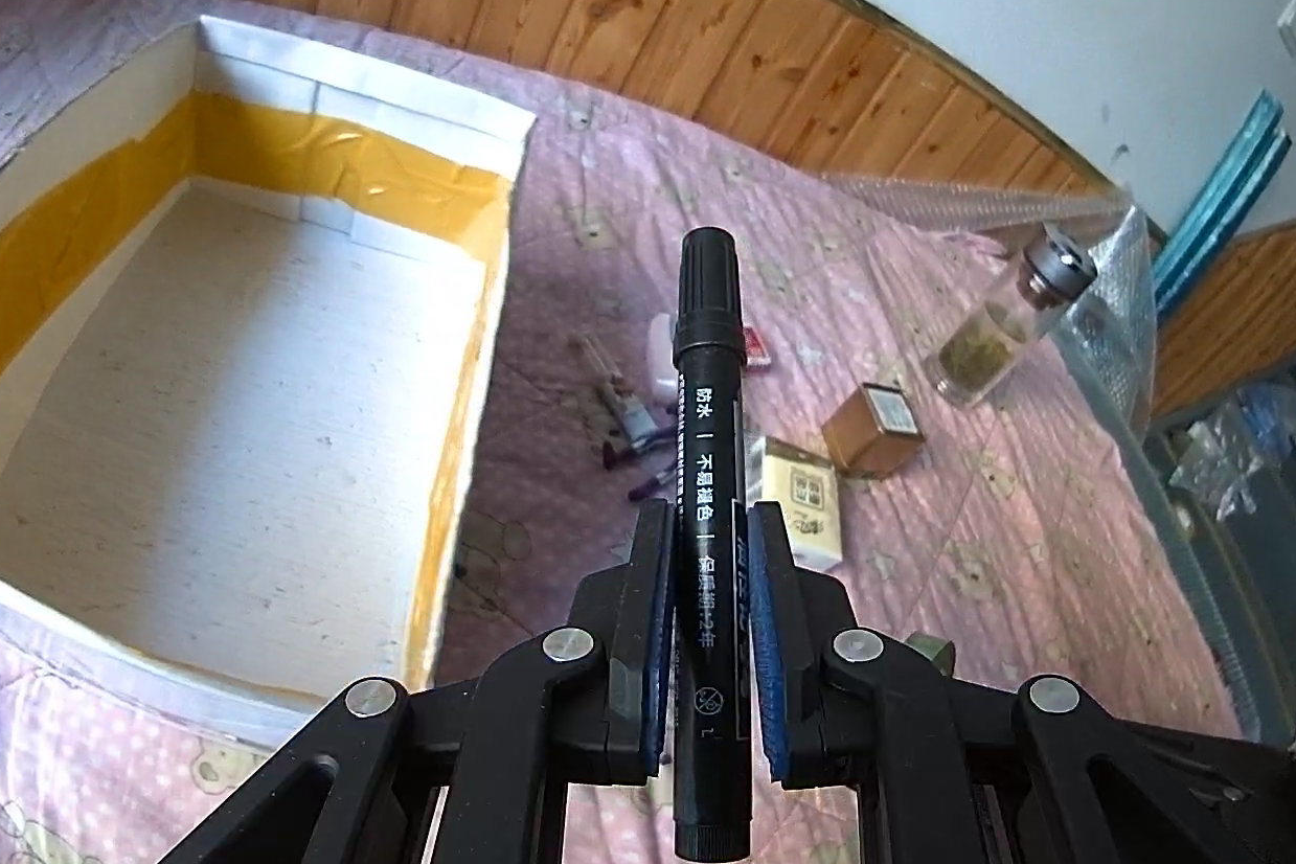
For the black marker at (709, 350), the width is 0.012 m.
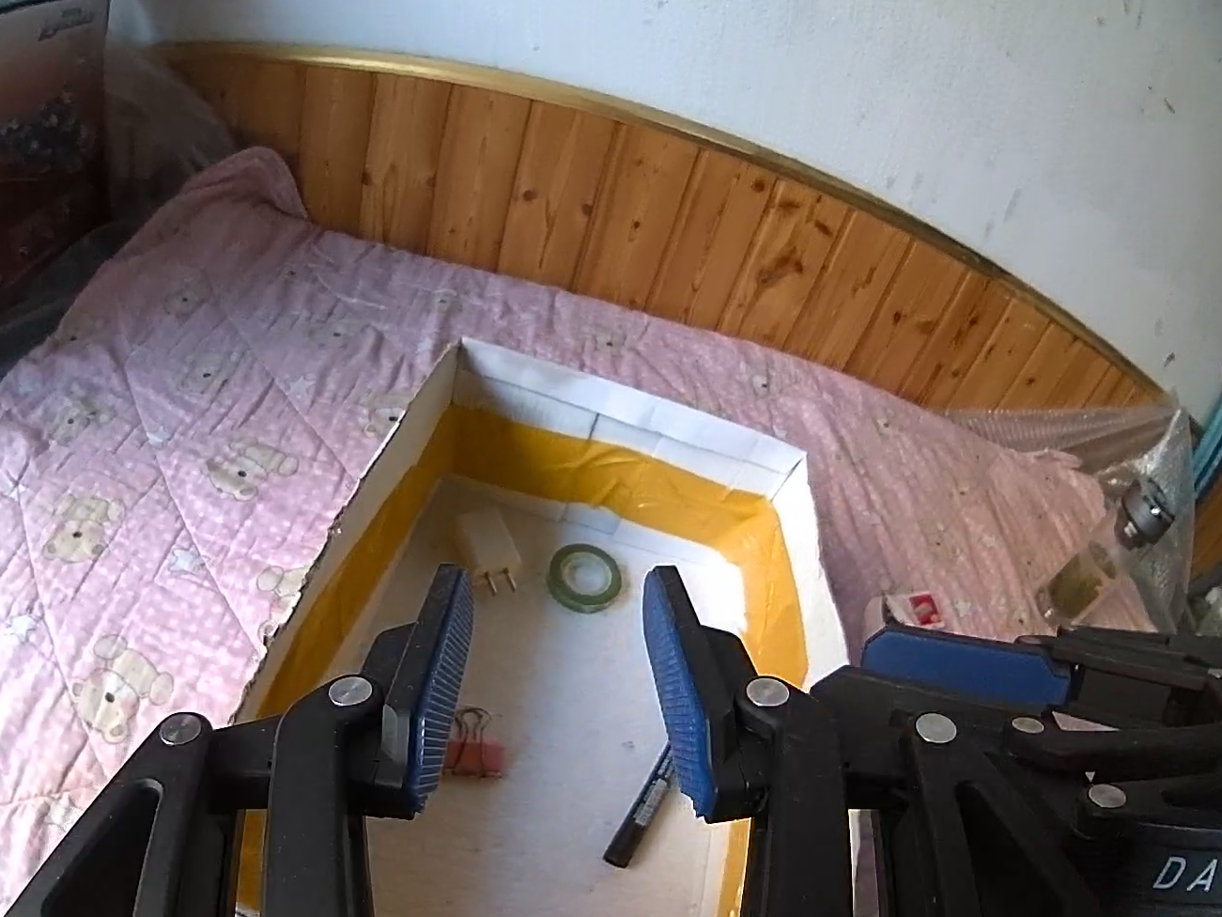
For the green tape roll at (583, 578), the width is 0.049 m.
